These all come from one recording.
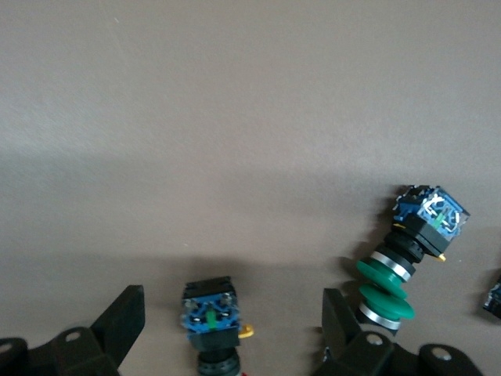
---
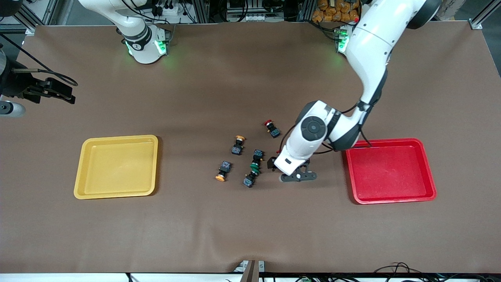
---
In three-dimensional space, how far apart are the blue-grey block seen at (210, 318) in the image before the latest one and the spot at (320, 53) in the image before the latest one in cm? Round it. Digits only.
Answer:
19
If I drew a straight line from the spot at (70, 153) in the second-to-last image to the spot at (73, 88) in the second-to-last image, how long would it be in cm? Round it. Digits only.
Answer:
4
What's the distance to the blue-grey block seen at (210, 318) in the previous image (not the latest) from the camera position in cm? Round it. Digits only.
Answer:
19
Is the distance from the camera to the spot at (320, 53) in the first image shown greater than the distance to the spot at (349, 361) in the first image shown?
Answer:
yes
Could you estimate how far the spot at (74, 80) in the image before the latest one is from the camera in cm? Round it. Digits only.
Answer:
19
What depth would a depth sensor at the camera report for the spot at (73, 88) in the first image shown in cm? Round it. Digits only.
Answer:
19
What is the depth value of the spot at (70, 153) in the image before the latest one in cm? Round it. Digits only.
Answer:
20
